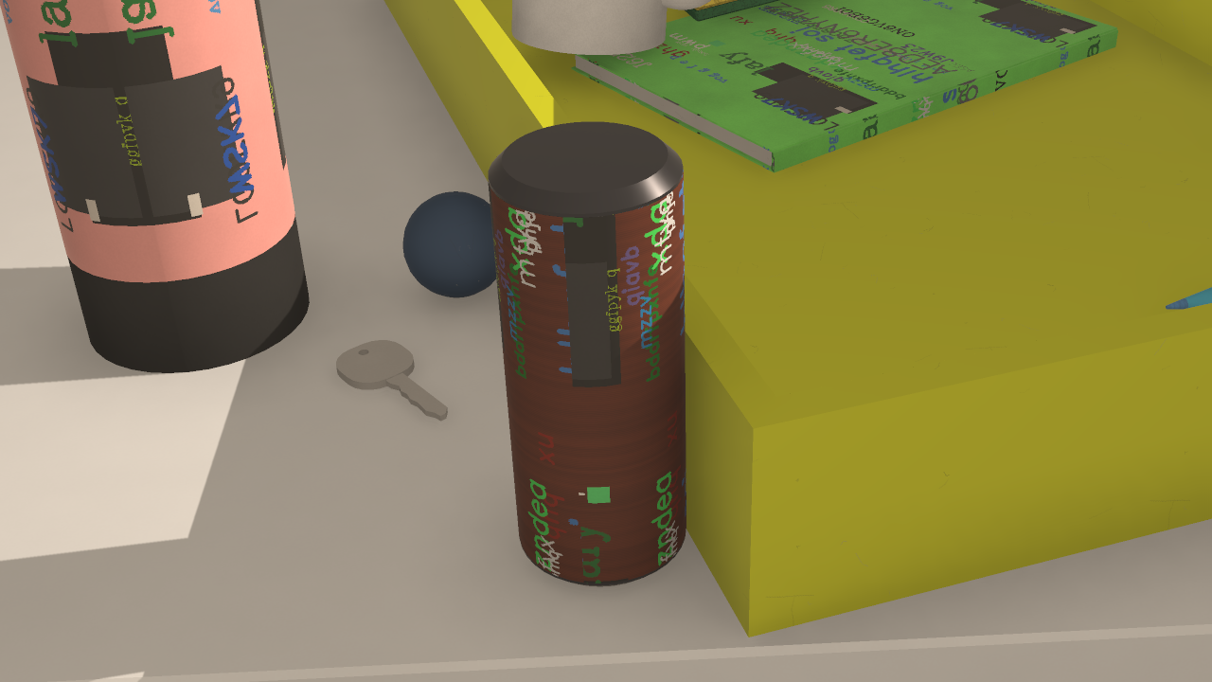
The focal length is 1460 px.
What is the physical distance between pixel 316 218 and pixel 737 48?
256 mm

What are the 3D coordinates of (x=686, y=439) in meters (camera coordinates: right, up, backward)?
(0.025, -0.030, -0.448)

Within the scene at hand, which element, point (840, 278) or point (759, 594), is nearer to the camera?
point (759, 594)

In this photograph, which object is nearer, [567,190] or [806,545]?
[567,190]

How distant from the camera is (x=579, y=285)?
384mm

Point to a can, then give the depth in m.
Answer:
(594, 347), 0.394 m

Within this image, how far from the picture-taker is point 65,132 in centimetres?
50.8

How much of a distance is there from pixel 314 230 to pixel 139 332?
12.2 centimetres

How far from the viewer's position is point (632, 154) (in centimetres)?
39.2

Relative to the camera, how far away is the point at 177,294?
0.538m

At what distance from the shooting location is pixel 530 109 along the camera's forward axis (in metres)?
0.569

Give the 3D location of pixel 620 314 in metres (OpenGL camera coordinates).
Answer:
(0.004, 0.007, -0.390)

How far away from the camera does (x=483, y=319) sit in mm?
581

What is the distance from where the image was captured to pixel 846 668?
0.425m

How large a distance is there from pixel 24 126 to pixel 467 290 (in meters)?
0.322

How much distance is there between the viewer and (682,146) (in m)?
0.705

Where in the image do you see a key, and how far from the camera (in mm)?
(386,371), 545 mm

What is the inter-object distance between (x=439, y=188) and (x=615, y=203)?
12.61 inches

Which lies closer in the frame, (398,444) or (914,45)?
(398,444)
